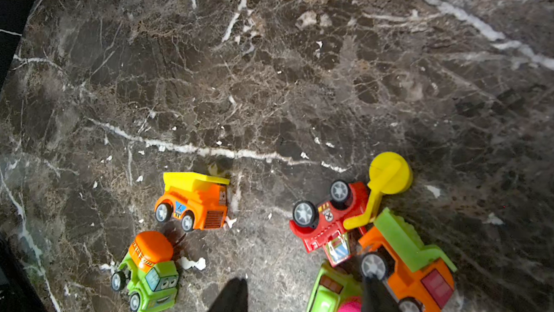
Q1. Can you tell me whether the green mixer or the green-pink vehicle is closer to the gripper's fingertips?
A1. The green-pink vehicle.

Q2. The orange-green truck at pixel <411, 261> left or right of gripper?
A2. Right.

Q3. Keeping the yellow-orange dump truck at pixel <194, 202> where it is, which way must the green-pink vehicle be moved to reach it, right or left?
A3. Left.

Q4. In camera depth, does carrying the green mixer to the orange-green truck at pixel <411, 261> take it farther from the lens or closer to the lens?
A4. Closer.

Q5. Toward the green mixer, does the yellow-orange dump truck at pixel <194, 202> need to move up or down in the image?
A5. Down.

